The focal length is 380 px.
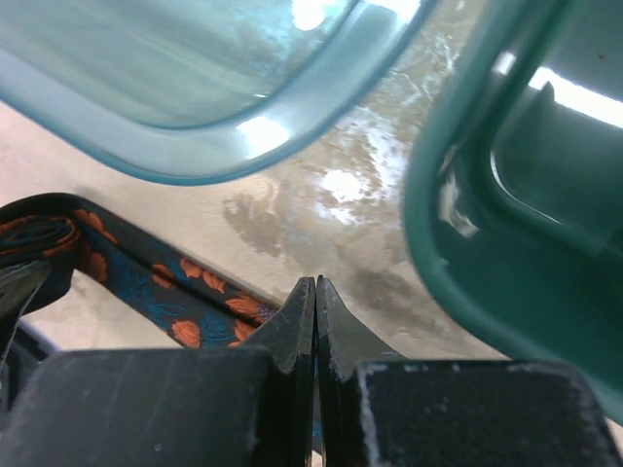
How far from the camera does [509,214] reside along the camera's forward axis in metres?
0.137

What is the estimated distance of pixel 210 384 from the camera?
1.25 inches

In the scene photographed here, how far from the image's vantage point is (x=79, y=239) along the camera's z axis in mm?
227

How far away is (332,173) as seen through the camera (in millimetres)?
166

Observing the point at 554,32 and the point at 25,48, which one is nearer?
the point at 554,32

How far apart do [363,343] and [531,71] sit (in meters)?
0.108

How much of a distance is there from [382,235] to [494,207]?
1.85 inches

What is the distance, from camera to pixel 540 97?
0.415 ft

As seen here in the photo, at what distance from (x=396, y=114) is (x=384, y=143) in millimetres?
12

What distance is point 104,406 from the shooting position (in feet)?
0.100

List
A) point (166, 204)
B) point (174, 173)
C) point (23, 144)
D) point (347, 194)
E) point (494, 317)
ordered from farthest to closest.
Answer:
point (23, 144), point (166, 204), point (347, 194), point (174, 173), point (494, 317)

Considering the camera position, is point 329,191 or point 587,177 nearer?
point 587,177

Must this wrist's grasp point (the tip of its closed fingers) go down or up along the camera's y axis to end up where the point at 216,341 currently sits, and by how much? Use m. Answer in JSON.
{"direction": "down", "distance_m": 0.037}

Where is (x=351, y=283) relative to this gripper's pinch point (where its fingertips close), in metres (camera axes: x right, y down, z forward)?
(0.016, 0.002, 0.028)

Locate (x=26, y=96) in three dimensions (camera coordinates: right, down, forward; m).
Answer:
(-0.090, -0.044, 0.117)

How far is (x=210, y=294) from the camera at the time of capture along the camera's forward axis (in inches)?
7.94

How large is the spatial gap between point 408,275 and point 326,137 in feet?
0.225

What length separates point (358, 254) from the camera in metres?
0.172

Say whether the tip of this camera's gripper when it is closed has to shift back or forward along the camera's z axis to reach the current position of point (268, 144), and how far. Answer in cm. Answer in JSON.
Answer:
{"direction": "back", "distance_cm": 6.2}

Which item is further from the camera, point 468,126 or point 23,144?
point 23,144

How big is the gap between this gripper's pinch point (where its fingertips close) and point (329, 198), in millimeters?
42

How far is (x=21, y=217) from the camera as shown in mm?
210

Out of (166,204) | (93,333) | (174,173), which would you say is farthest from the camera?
(93,333)

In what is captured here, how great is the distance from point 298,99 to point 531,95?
9.0 cm

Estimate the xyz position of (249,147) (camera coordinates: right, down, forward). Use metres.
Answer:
(-0.016, -0.022, 0.090)

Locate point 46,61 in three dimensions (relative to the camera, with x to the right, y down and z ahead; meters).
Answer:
(-0.156, -0.101, 0.216)

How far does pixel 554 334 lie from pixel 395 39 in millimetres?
66
